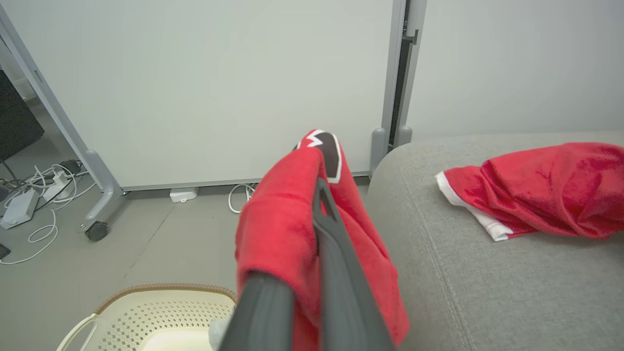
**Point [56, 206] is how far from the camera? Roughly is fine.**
93 centimetres

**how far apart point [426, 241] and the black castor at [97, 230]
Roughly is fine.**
97 centimetres

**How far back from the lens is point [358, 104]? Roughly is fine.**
68 centimetres

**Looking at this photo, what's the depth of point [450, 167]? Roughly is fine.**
36 centimetres

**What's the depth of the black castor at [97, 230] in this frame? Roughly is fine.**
76 centimetres

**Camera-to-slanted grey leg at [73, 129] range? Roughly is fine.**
73 centimetres

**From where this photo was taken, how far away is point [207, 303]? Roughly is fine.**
47 centimetres

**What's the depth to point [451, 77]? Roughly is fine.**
62 centimetres

